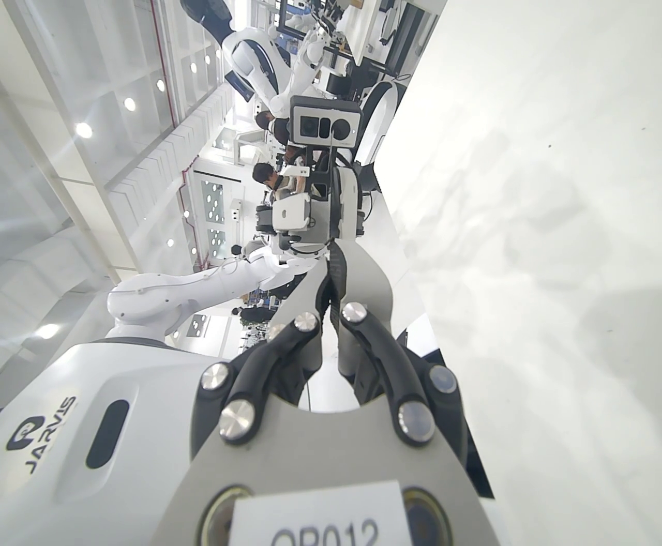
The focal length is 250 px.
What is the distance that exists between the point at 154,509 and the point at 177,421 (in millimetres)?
86

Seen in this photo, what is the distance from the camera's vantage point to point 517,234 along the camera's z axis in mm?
200

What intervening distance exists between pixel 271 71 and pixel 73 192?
15.000 feet

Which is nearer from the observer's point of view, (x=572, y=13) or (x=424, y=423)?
(x=424, y=423)

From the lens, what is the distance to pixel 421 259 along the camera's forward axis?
315mm

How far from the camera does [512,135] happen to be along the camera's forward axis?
219 mm

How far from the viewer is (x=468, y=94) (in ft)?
0.919

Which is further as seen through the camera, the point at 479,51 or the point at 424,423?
the point at 479,51

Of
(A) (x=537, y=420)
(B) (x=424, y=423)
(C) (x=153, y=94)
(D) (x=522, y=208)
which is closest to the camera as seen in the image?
(B) (x=424, y=423)

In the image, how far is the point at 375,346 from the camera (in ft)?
0.254

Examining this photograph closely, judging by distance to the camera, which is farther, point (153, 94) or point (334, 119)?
point (153, 94)

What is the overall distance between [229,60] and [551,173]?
161.1cm

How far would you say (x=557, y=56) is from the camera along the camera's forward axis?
0.622 feet

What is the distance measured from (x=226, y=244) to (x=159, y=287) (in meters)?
5.989

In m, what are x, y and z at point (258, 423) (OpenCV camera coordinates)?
(-0.020, 0.043, 0.060)

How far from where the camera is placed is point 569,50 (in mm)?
181

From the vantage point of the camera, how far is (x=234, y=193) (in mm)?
5490

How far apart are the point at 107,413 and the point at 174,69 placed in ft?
21.396

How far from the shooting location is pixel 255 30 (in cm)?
122.1

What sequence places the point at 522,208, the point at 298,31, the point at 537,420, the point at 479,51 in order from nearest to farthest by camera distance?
the point at 537,420, the point at 522,208, the point at 479,51, the point at 298,31

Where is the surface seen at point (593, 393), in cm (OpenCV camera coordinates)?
(15.7, 8.1, 14.1)

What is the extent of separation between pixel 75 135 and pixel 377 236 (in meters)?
4.478

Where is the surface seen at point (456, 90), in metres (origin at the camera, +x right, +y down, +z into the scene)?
(0.158, -0.220, 0.301)
